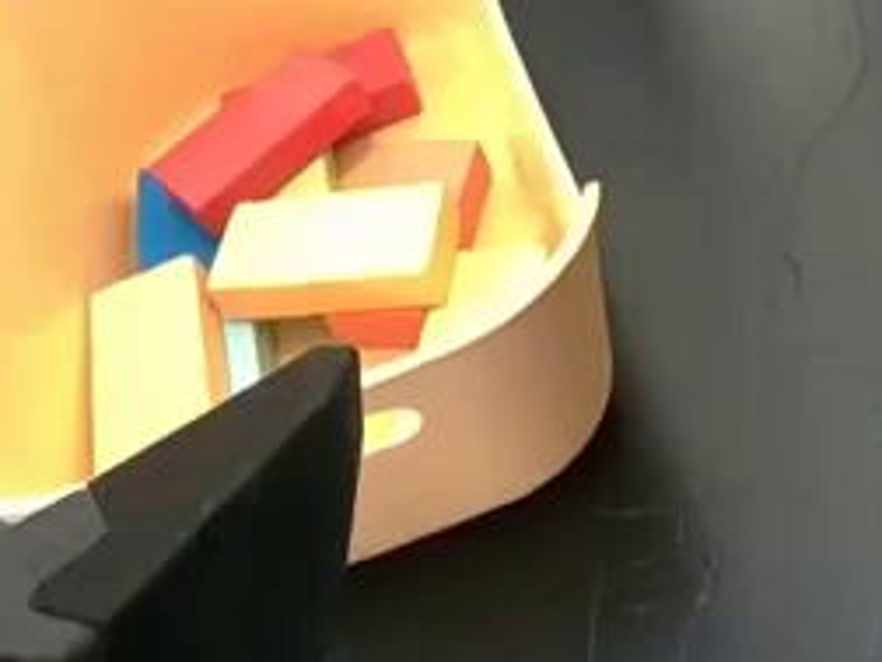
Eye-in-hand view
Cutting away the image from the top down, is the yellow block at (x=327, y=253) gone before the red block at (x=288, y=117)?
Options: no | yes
no

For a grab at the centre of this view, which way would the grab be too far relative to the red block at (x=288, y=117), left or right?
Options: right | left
right

